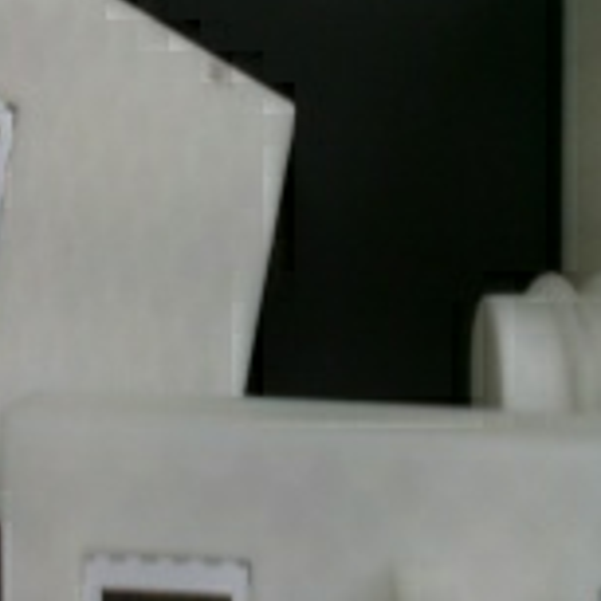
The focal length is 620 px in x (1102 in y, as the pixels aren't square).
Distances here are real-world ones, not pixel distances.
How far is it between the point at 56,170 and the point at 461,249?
0.087 m

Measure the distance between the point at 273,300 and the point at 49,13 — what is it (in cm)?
5.8

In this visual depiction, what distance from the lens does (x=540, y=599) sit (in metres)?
0.090

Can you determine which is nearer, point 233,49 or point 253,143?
point 253,143

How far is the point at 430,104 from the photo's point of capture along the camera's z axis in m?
0.142

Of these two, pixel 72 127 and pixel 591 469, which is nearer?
pixel 591 469

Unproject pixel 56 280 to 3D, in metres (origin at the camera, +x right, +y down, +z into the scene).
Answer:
(-0.044, -0.002, 0.111)

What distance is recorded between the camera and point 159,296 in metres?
0.111

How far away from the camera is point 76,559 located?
0.092m

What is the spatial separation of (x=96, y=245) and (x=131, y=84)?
1.8 cm

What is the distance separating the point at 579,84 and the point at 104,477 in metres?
0.106

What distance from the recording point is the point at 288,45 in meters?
0.141

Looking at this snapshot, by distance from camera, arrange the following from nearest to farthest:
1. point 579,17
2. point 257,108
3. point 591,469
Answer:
1. point 591,469
2. point 257,108
3. point 579,17

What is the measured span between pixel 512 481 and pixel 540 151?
0.220 feet

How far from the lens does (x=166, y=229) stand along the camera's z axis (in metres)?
0.111

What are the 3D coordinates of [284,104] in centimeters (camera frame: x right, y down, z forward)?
(-0.3, -2.0, 11.1)

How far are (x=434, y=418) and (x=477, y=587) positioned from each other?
0.015 metres

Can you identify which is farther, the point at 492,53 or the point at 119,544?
the point at 492,53

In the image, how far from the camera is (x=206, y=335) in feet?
0.366

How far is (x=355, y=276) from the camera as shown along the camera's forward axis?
0.143m

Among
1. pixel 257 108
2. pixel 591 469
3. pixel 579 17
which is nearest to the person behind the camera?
pixel 591 469

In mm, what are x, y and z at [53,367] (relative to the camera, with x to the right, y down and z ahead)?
(-45, 7, 111)

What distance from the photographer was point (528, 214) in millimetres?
143
